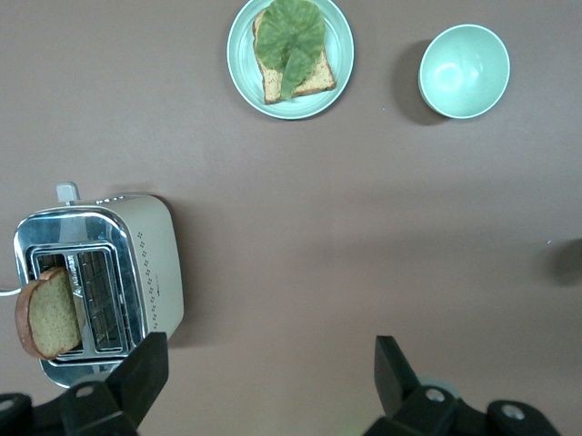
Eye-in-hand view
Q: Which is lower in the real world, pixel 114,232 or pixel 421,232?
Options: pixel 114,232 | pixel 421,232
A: pixel 421,232
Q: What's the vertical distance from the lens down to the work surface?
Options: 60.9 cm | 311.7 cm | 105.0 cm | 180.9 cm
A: 60.9 cm
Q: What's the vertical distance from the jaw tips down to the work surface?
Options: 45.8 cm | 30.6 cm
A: 45.8 cm
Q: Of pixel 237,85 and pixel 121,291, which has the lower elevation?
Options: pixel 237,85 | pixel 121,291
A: pixel 237,85
